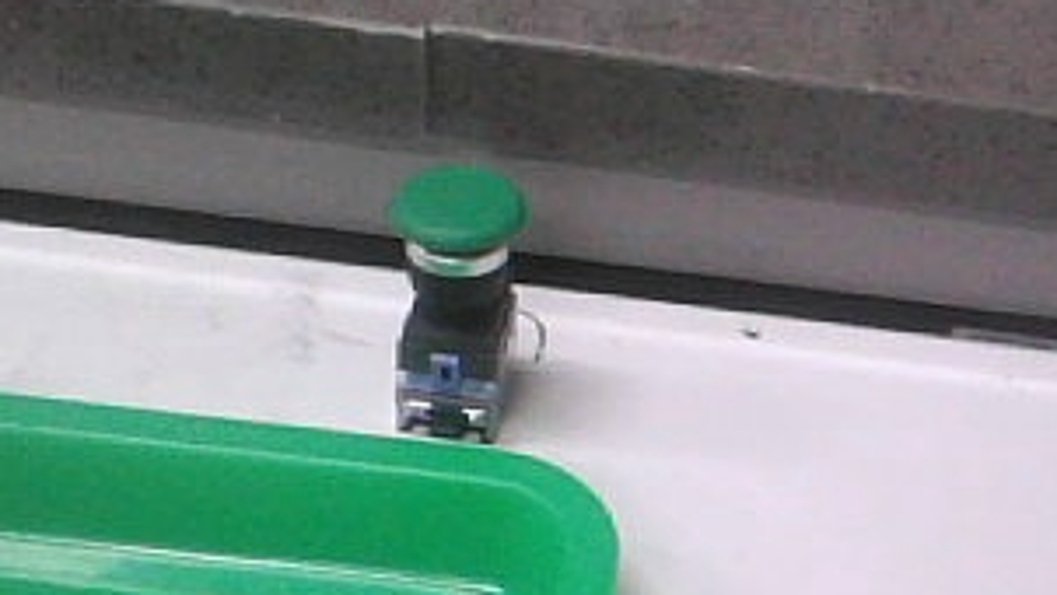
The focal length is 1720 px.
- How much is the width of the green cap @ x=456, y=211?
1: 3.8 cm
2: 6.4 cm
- 1
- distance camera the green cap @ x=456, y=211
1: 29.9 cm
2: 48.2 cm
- 2
